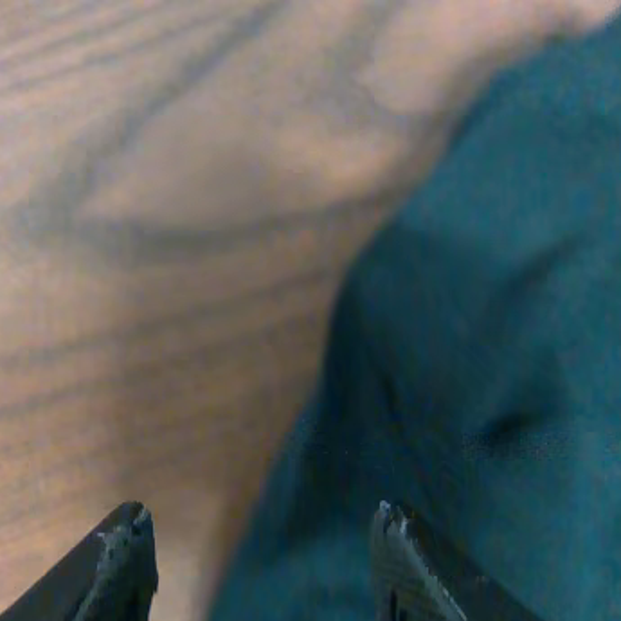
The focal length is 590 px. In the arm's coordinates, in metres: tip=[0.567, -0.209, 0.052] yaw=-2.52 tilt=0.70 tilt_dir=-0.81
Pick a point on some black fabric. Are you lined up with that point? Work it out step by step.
Black fabric: at (576, 396)
Where the gripper would land, going straight down: (284, 511)
Gap right in the image ≈ 0.066 m
Gap up in the image ≈ 0.027 m
Image right, in the arm's axes = (cos(yaw), sin(yaw)) = (cos(-2.52), sin(-2.52)) = (-0.813, -0.582)
Image up, in the arm's axes = (-sin(yaw), cos(yaw)) = (0.582, -0.813)
Move = gap right * image right + gap up * image up = 0.066 * (-0.813, -0.582) + 0.027 * (0.582, -0.813) = (-0.038, -0.060) m
Goal = tip + move = (0.567, -0.209) + (-0.038, -0.060) = (0.529, -0.269) m
Length of the move = sqrt((-0.038)^2 + (-0.060)^2) = 0.071 m
Lined up (within 0.02 m)? 0.071 >= 0.02, so no
